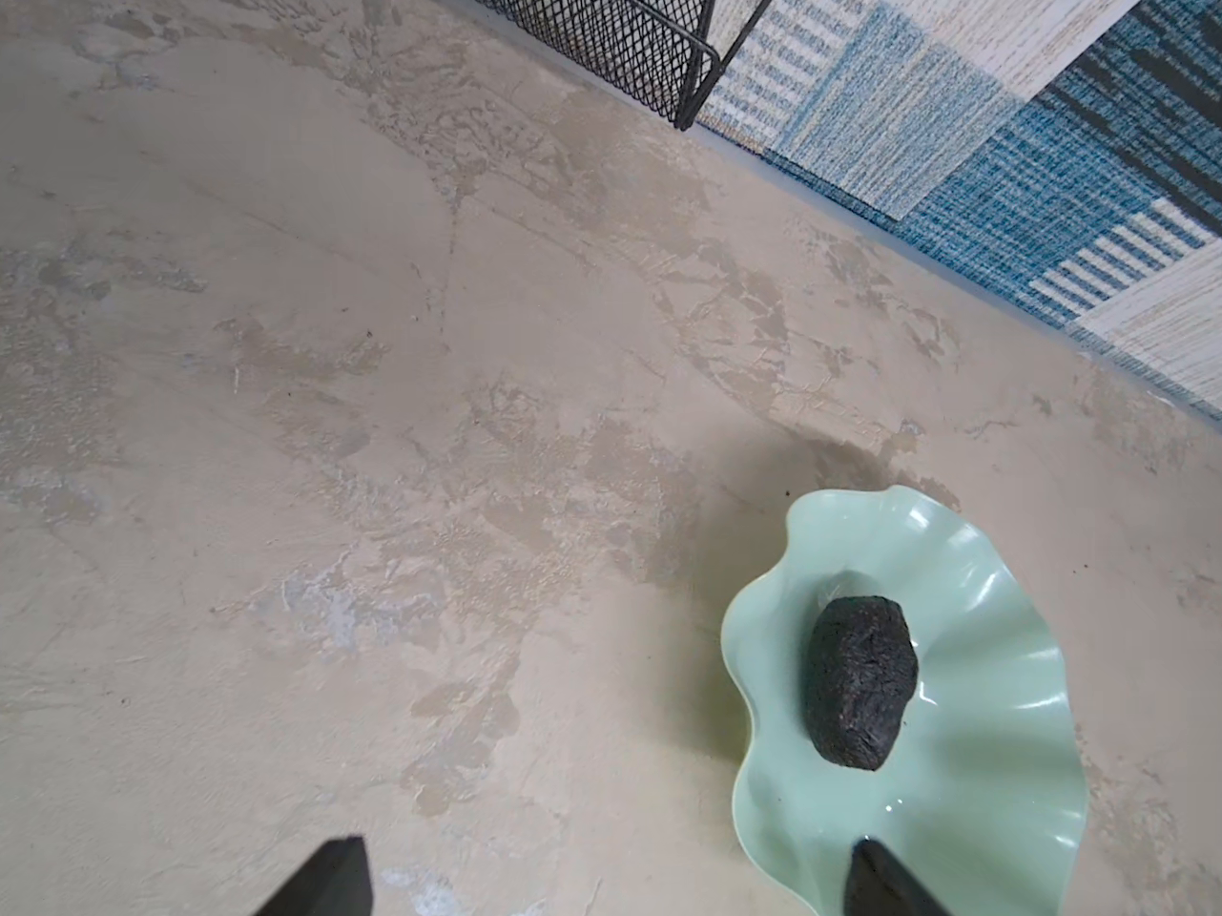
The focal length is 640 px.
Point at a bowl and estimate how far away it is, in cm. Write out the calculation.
Location: (971, 802)
Endpoints: (749, 745), (1072, 723)
Size in pixels = √((1072 − 749)² + (745 − 723)²) = 324 px
Actual size ≈ 18.3 cm
Depth = focal length × actual size / size in pixels = 640 × 18.3 / 324 = 36.1 cm
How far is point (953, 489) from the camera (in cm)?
46.1
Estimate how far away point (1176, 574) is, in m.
0.54
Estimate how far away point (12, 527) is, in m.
0.25
